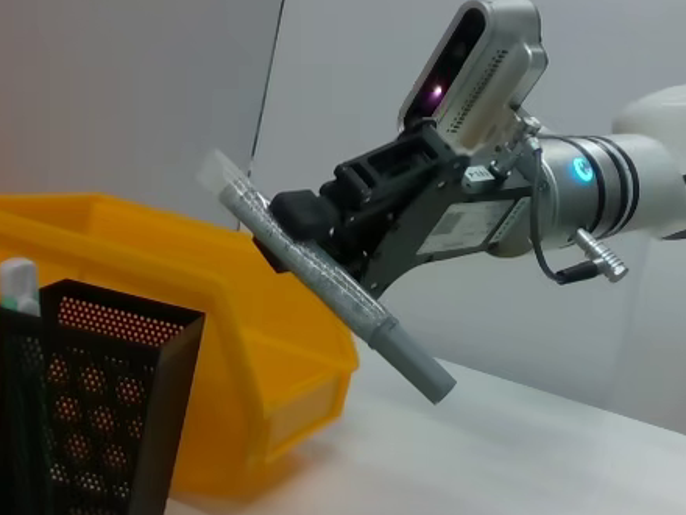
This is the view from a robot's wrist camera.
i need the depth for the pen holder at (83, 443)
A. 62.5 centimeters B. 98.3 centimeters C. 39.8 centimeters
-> C
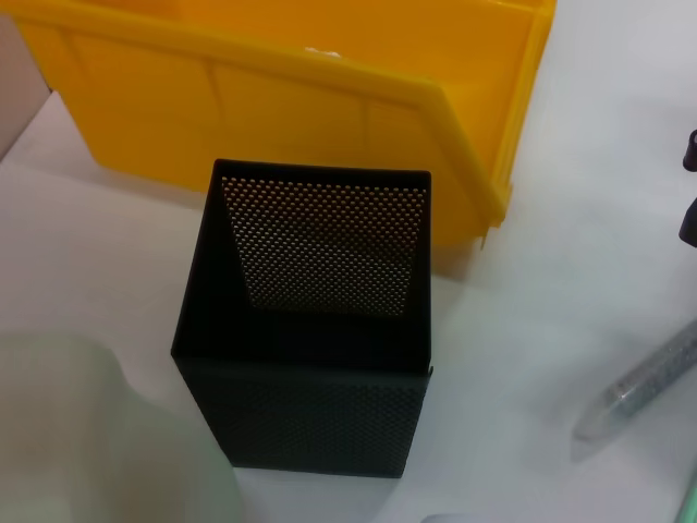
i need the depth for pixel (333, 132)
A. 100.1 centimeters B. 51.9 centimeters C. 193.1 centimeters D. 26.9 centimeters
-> D
